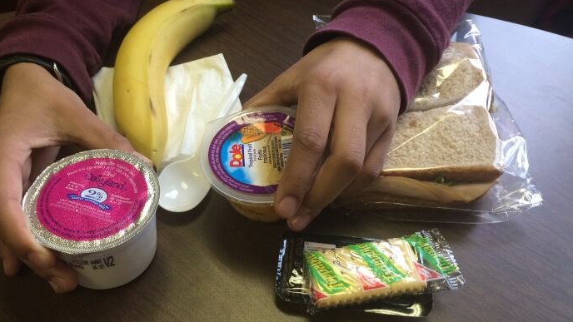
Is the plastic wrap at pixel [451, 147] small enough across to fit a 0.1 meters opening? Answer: no
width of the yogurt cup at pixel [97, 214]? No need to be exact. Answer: 0.08 meters
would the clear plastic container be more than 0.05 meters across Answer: yes
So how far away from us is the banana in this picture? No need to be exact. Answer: 0.46 meters
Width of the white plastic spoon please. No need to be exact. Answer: 0.03 meters
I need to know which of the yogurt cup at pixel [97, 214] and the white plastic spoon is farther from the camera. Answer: the white plastic spoon
